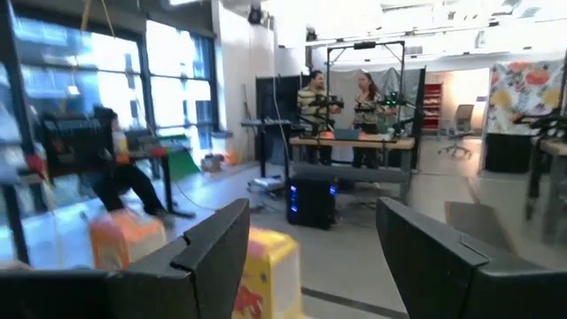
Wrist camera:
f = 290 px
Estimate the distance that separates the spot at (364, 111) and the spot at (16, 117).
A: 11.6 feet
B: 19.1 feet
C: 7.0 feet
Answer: A
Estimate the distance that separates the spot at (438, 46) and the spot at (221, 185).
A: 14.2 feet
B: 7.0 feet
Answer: A
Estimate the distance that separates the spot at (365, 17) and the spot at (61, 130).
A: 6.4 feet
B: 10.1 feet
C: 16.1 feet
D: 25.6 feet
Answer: C
